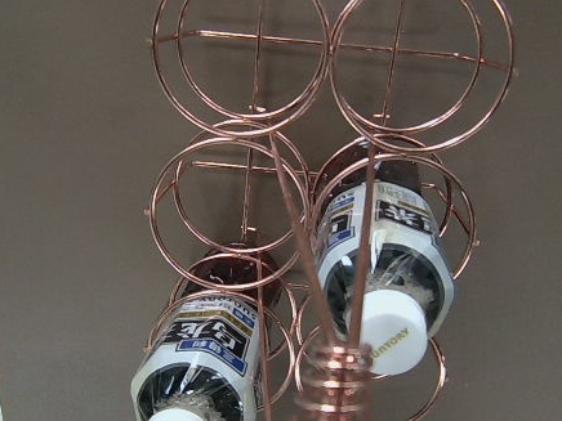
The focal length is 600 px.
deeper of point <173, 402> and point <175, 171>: point <175, 171>
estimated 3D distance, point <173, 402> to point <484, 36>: 31.2 cm
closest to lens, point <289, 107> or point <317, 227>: point <317, 227>
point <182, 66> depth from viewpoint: 41.8 cm
